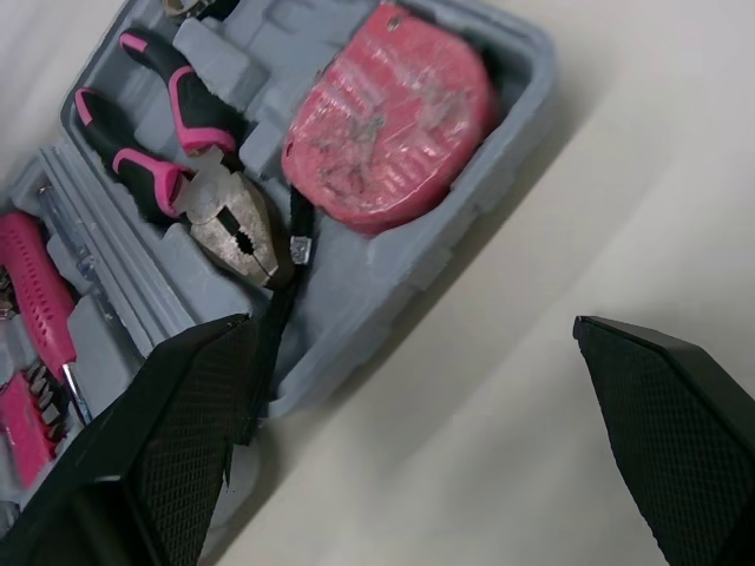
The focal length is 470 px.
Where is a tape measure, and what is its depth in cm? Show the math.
Pixel: (388, 111)
Opposite edges: (328, 214), (453, 34)
Span in the image = √((453 − 328)² + (214 − 34)²) = 219 px
Actual span ≈ 5.5 cm
Depth = focal length × actual span ÷ span in the image = 470 × 5.5 ÷ 219 = 11.8 cm
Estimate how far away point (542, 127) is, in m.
0.106
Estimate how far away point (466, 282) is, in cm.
12.1
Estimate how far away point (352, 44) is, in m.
0.133
